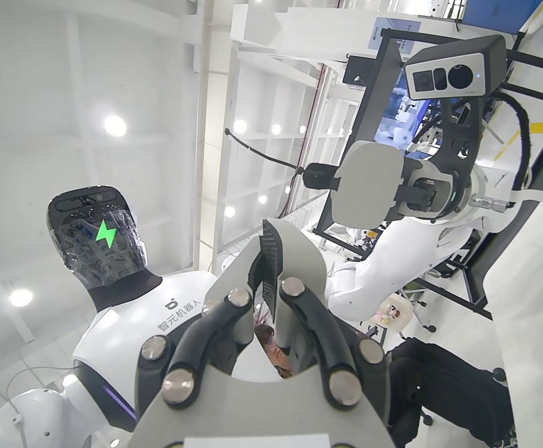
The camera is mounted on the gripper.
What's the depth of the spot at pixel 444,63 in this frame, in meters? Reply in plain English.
The spot at pixel 444,63 lies at roughly 0.15 m from the camera.
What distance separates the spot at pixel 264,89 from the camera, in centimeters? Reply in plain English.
From where the picture was taken, the spot at pixel 264,89 is about 344 cm away.
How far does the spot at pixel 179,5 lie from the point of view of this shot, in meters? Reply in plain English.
The spot at pixel 179,5 lies at roughly 2.16 m from the camera.
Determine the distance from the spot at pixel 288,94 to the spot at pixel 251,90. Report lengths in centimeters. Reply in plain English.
The 3D distance between the spot at pixel 288,94 and the spot at pixel 251,90 comes to 92 cm.
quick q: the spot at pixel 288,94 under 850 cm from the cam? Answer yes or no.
yes
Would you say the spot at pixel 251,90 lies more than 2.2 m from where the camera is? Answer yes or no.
yes
